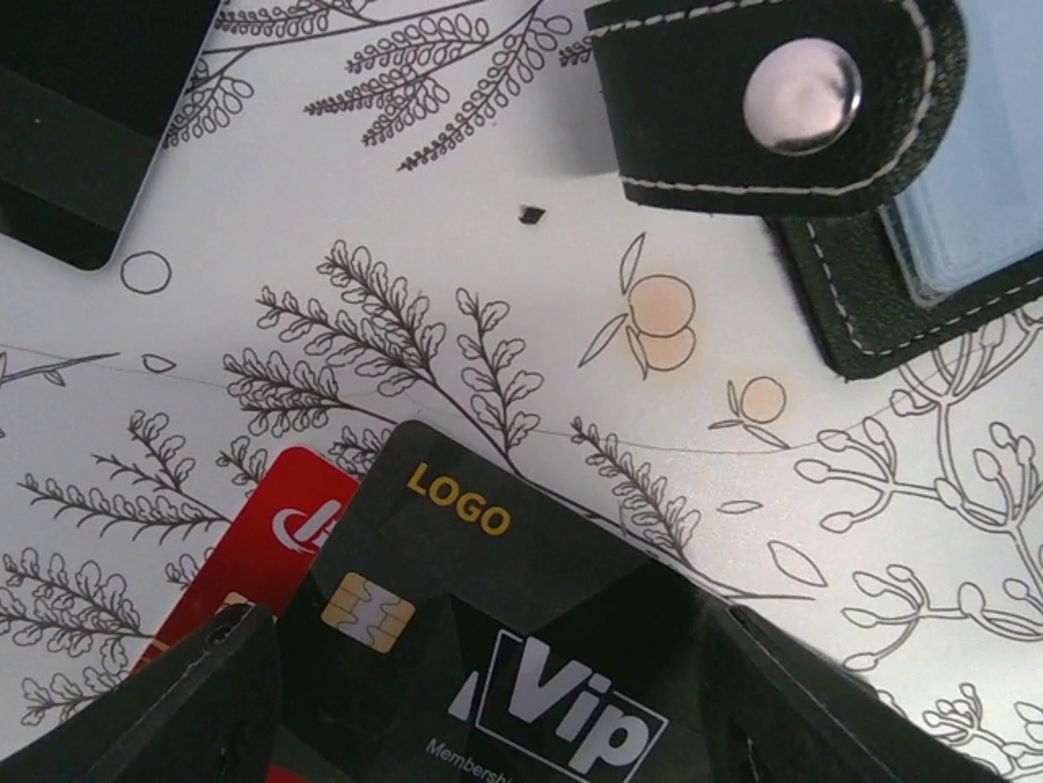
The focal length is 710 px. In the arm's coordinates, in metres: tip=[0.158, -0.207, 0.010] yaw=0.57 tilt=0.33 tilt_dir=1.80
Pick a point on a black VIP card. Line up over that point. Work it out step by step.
Black VIP card: pixel (488, 628)
Going straight down, the gripper lands at: (488, 625)
Offset right in the picture ≈ 0.001 m
Offset up in the picture ≈ -0.001 m
Picture right, in the arm's axes = (cos(yaw), sin(yaw)) = (cos(0.57), sin(0.57)) = (0.842, 0.540)
Picture up, in the arm's axes = (-sin(yaw), cos(yaw)) = (-0.540, 0.842)
Move = offset right × picture right + offset up × picture up = 0.001 × (0.842, 0.540) + (-0.001) × (-0.540, 0.842) = (0.001, 0.000) m
New position = tip + move = (0.158, -0.207) + (0.001, 0.000) = (0.159, -0.207) m
Distance to move = √(0.001² + 0.000²) = 0.001 m
Lined up before the move (within 0.02 m)? 0.001 < 0.02, so yes
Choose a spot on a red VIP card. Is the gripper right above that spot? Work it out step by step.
Red VIP card: pixel (253, 571)
Going straight down, the gripper lands at: (488, 625)
Offset right in the picture ≈ -0.032 m
Offset up in the picture ≈ 0.010 m
Picture right, in the arm's axes = (cos(yaw), sin(yaw)) = (cos(0.57), sin(0.57)) = (0.842, 0.540)
Picture up, in the arm's axes = (-sin(yaw), cos(yaw)) = (-0.540, 0.842)
Move = offset right × picture right + offset up × picture up = -0.032 × (0.842, 0.540) + 0.010 × (-0.540, 0.842) = (-0.032, -0.009) m
New position = tip + move = (0.158, -0.207) + (-0.032, -0.009) = (0.126, -0.216) m
Distance to move = √((-0.032)² + (-0.009)²) = 0.033 m
Lined up (within 0.02 m)? 0.033 ≥ 0.02, so no
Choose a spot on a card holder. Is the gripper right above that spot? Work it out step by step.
Card holder: pixel (924, 129)
Going straight down, the gripper lands at: (488, 625)
Offset right in the picture ≈ 0.035 m
Offset up in the picture ≈ 0.060 m
Picture right, in the arm's axes = (cos(yaw), sin(yaw)) = (cos(0.57), sin(0.57)) = (0.842, 0.540)
Picture up, in the arm's axes = (-sin(yaw), cos(yaw)) = (-0.540, 0.842)
Move = offset right × picture right + offset up × picture up = 0.035 × (0.842, 0.540) + 0.060 × (-0.540, 0.842) = (-0.003, 0.069) m
New position = tip + move = (0.158, -0.207) + (-0.003, 0.069) = (0.155, -0.138) m
Distance to move = √((-0.003)² + 0.069²) = 0.069 m
Lined up (within 0.02 m)? 0.069 ≥ 0.02, so no
